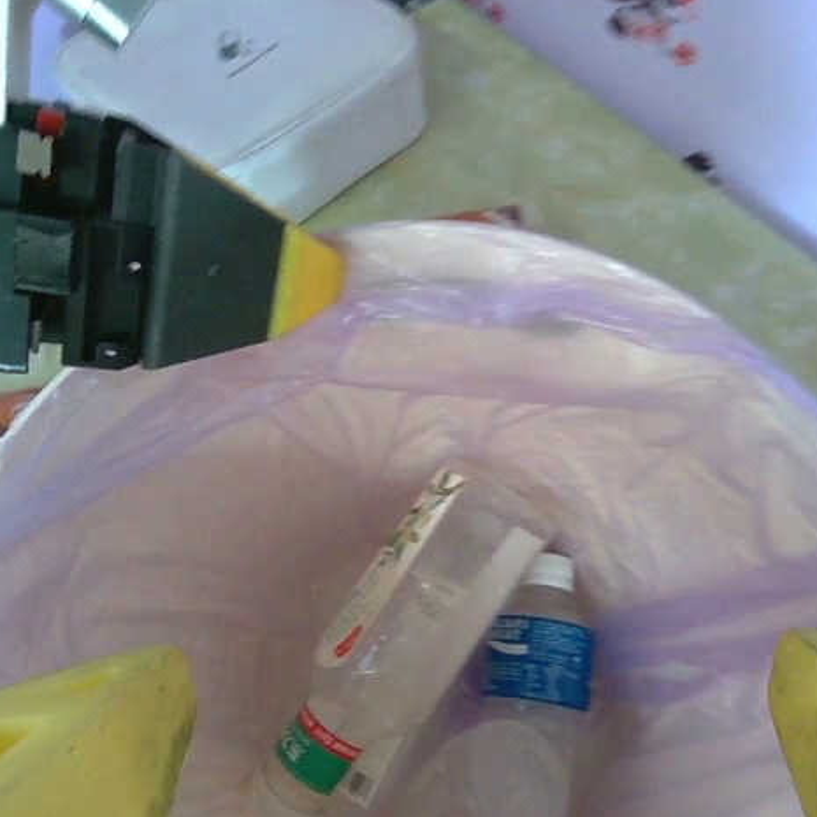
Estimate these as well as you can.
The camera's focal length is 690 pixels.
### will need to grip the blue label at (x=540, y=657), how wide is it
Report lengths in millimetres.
61

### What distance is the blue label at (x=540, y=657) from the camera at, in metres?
0.388

